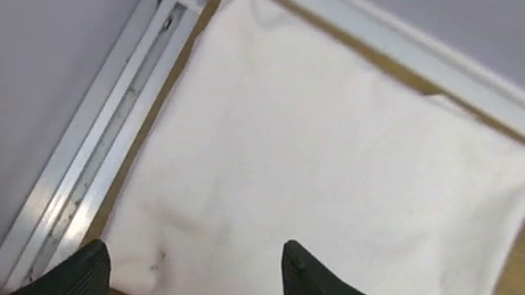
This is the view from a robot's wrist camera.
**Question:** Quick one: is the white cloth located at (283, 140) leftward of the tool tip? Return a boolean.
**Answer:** false

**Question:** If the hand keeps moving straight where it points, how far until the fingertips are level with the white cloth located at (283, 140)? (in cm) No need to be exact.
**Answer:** Something like 17 centimetres.

